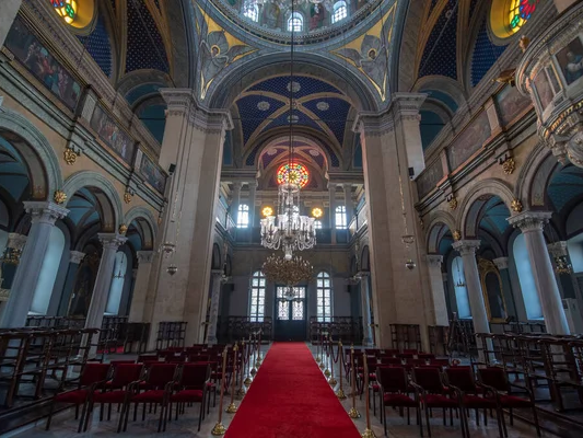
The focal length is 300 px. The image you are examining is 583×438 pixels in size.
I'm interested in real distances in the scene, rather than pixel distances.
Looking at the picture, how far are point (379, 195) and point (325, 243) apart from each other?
24.9 feet

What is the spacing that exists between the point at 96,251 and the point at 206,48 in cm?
1060

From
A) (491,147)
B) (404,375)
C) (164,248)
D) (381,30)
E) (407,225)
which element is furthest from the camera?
(381,30)

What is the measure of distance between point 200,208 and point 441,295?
8762mm

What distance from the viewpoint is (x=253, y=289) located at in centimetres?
1794

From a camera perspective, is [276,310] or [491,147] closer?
[491,147]

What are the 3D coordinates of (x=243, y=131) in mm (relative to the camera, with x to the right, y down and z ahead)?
(-2796, -5082, 17714)

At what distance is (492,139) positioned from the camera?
20.4 ft

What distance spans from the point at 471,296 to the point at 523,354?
317cm

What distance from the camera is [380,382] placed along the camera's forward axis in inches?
151

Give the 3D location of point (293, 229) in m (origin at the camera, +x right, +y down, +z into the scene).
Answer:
(0.08, 0.32, 9.36)

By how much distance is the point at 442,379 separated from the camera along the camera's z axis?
407 cm

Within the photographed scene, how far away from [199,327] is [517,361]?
9.28 metres

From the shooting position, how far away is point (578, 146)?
12.1 feet

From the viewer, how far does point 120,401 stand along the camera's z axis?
141 inches

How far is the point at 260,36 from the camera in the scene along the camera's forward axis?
13.4 metres

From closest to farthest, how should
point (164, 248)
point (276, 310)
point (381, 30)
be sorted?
point (164, 248), point (381, 30), point (276, 310)

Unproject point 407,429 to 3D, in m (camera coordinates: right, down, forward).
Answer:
(1.41, 2.56, 3.63)

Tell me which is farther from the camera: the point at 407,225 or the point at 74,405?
the point at 407,225

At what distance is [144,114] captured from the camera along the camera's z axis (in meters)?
14.0

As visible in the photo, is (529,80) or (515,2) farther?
(515,2)

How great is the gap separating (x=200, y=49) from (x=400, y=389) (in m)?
13.2

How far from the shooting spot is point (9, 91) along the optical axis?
15.7ft
